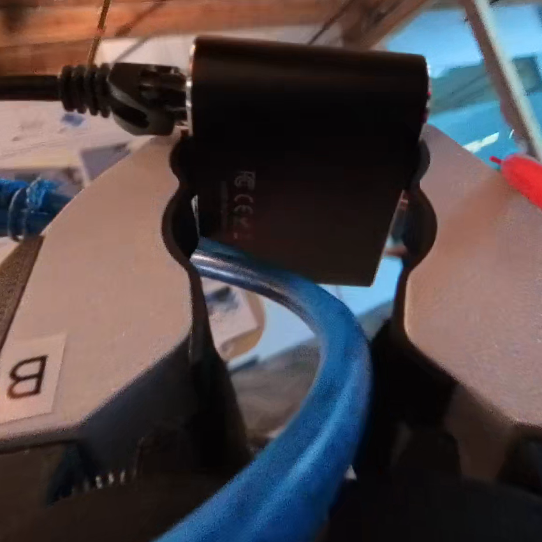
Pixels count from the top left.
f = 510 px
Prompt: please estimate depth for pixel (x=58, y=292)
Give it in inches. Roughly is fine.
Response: I'd say 3 inches.

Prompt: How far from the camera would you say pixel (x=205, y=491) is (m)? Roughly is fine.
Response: Roughly 0.06 metres from the viewpoint.

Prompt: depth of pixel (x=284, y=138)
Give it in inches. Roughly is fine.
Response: Roughly 4 inches from the viewpoint.

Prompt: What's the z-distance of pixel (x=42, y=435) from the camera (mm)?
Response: It's about 68 millimetres away.

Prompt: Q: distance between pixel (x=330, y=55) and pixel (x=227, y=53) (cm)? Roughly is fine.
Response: It's about 2 centimetres.

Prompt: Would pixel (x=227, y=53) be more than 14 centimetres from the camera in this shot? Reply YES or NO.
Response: NO

